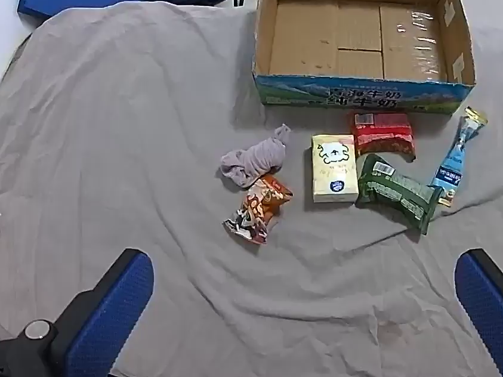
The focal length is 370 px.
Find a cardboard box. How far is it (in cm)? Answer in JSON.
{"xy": [345, 33], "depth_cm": 61.3}
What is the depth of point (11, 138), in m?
0.538
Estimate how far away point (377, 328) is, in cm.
43.3
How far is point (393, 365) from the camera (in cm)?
41.2
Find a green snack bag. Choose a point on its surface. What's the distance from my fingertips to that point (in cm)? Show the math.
Where the fingertips would meet: at (303, 236), depth ~ 13.1 cm
Green snack bag: at (382, 184), depth ~ 49.7 cm
Forward = object depth - fingertip depth = 49.7 - 13.1 = 36.6 cm
Right of the fingertips ~ 10.9 cm
Down from the fingertips ~ 2.4 cm
Straight-line distance = sqrt(forward**2 + right**2 + down**2) = sqrt(36.6**2 + 10.9**2 + 2.4**2) = 38.3 cm
